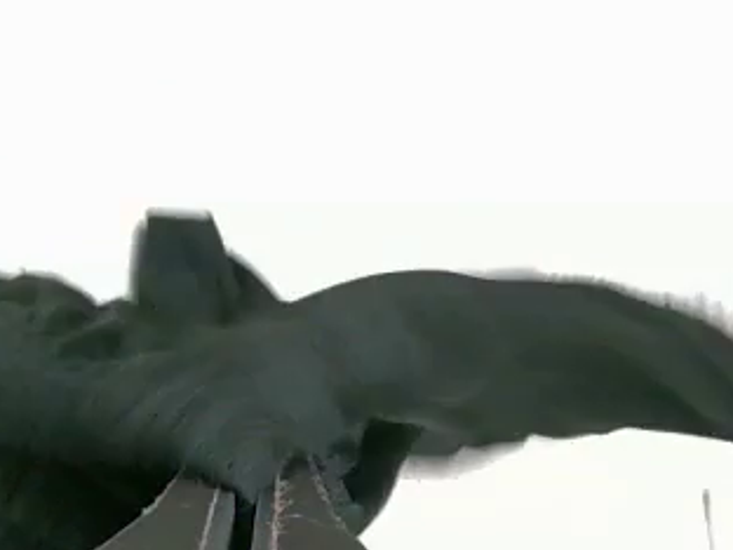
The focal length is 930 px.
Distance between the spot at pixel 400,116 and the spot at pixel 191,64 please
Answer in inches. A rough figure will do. 7in
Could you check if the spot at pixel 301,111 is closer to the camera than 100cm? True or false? true
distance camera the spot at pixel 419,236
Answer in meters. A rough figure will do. 0.66m
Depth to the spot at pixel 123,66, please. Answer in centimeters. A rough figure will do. 54cm
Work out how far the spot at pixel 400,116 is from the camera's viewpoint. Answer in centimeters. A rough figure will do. 67cm
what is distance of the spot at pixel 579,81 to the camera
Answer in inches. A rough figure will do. 28in
